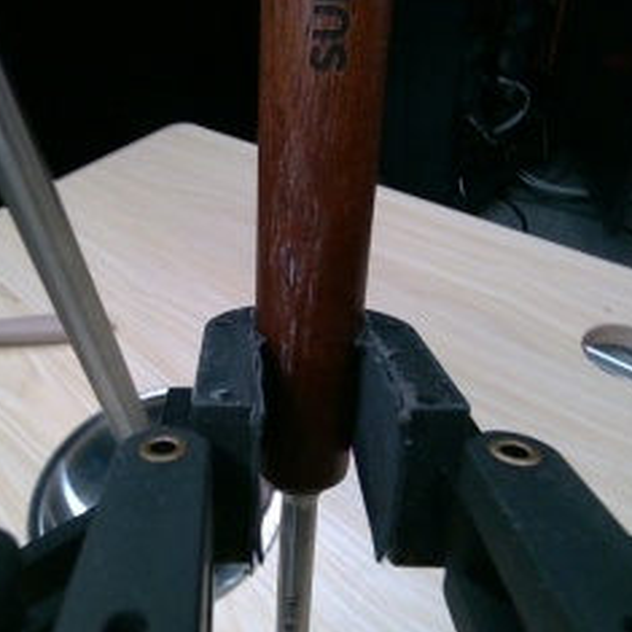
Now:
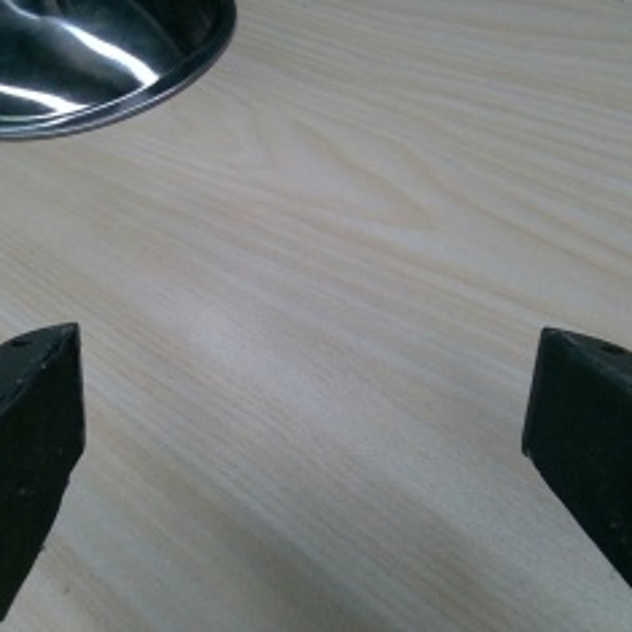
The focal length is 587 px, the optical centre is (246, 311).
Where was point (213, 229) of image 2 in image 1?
out of view
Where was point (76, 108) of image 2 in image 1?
hidden
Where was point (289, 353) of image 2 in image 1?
out of view
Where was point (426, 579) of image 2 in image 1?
out of view
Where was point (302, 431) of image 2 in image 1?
out of view
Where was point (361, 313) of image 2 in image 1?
out of view
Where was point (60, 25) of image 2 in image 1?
hidden
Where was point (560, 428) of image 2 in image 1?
on the gripper
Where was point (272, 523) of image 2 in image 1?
out of view
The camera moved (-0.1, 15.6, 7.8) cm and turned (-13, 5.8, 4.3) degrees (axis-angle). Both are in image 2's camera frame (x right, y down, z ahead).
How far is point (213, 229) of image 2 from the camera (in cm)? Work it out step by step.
Same point in image 1: out of view, so can't triangulate
Depth ≈ 18.6 cm
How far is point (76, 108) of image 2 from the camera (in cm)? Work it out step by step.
Same point in image 1: hidden, so can't triangulate
Depth ≈ 22.7 cm
